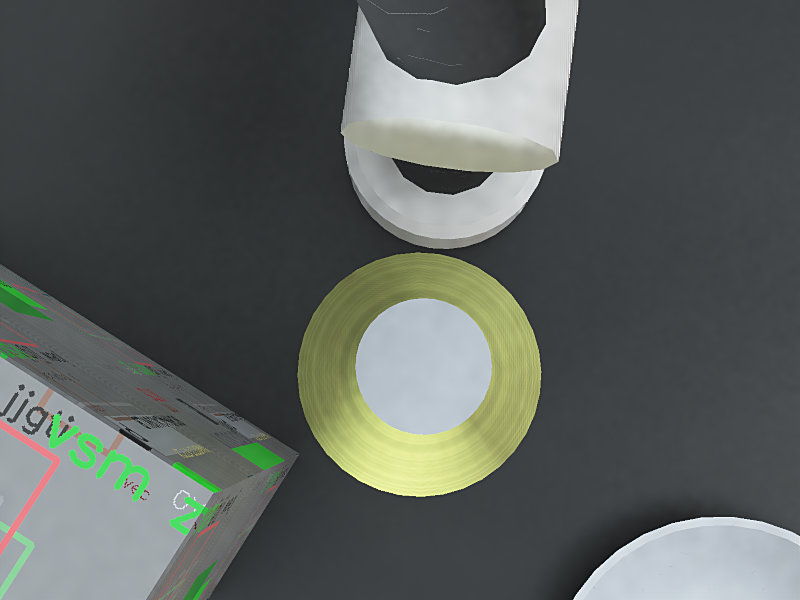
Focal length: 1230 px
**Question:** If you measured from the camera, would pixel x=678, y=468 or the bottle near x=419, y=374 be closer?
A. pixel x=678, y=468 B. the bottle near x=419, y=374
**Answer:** B.

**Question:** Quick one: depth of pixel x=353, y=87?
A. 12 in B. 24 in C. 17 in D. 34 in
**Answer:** A.

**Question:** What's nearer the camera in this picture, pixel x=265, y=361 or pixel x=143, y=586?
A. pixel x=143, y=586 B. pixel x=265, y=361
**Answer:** A.

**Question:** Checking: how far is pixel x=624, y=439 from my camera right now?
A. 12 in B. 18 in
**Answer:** B.

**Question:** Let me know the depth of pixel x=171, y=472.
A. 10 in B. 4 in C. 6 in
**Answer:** A.

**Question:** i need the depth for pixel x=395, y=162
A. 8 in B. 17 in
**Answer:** B.

